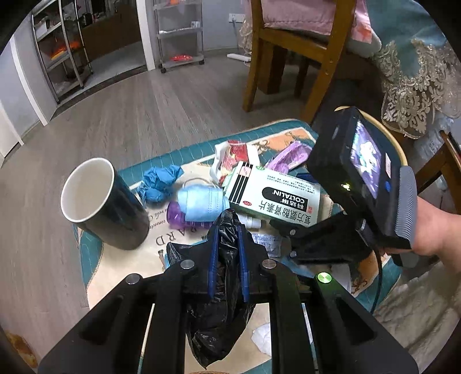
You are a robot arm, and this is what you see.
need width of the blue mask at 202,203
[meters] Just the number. 0.058
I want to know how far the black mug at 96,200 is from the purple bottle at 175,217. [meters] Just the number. 0.108
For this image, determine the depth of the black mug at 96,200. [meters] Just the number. 0.176
